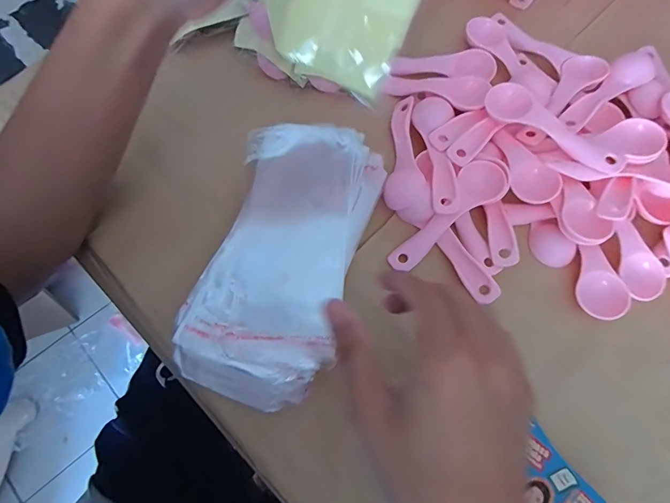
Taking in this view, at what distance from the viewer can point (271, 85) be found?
0.355m

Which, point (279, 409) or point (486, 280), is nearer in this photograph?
point (279, 409)

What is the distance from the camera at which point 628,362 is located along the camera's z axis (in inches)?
11.27

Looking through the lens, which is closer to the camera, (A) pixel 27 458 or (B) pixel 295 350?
(B) pixel 295 350

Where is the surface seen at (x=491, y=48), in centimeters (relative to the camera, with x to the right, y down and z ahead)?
(14.0, -18.1, 34.3)

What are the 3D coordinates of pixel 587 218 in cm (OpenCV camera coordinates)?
(18.7, -2.4, 28.6)

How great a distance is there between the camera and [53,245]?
0.280 metres

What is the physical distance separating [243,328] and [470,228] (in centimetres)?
18.7

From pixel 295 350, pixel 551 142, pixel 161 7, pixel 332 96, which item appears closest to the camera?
pixel 161 7

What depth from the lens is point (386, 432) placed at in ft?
0.607

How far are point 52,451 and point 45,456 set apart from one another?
0.016m

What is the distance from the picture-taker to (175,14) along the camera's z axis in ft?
0.651

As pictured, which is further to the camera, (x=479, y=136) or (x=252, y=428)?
(x=479, y=136)

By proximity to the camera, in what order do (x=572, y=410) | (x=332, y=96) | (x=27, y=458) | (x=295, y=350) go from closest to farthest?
(x=295, y=350)
(x=572, y=410)
(x=332, y=96)
(x=27, y=458)

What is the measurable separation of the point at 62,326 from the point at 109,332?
167mm

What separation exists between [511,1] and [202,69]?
0.309 m

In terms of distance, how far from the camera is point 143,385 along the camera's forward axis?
1.829ft

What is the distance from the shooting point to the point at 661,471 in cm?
25.9

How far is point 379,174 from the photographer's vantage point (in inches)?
11.66

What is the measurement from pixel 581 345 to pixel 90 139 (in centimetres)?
36.5

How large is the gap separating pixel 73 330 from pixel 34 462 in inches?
12.53

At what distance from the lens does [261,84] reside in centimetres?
35.5

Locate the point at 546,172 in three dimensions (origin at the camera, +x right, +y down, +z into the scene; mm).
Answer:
(162, -61, 296)
